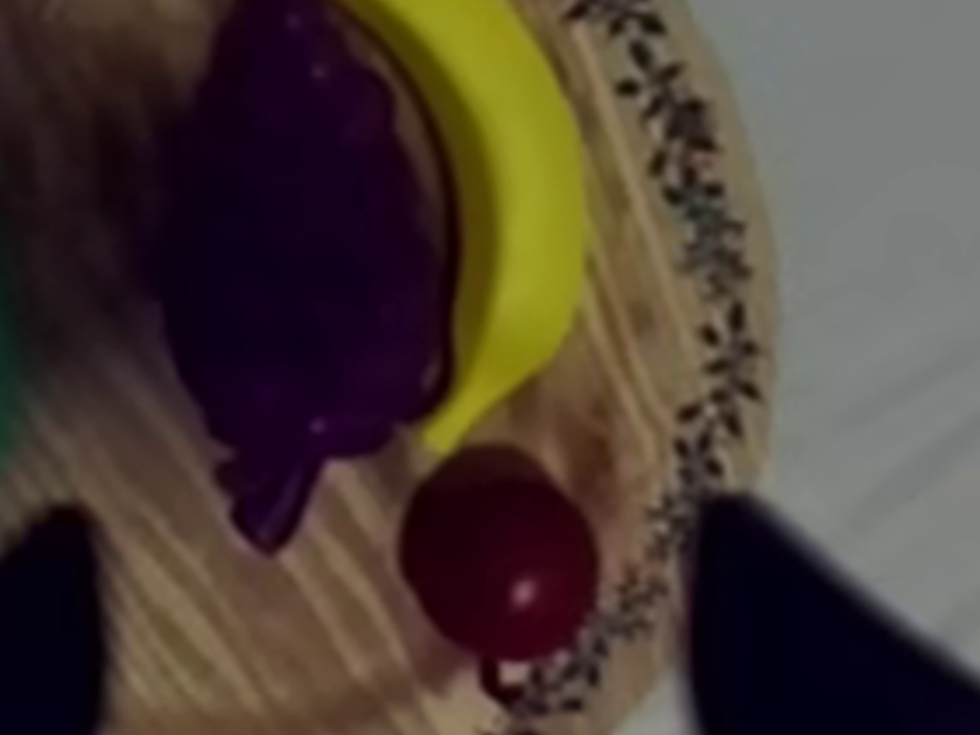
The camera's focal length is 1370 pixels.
**Does the small red fruit at <498, 558> measure wider than 94 millimeters across? Write 1 for yes and 0 for no.**
0

**what depth is the banana at <481, 134> at**
320 millimeters.

**Camera-to-grapes at <299, 239> range?**
292 millimeters.

